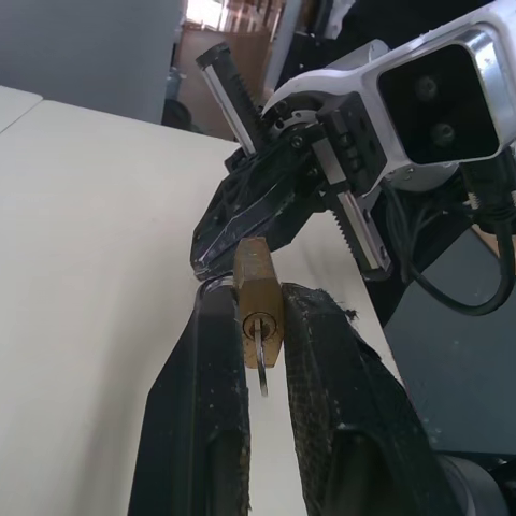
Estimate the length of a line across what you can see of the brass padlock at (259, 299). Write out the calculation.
Real size ≈ 3.5 cm
Opposite edges: (250, 238), (269, 368)
Apparent size = √((269 - 250)² + (368 - 238)²) = 131 px
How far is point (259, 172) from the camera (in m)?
0.154
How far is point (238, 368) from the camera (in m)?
0.067
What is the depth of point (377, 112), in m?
0.159
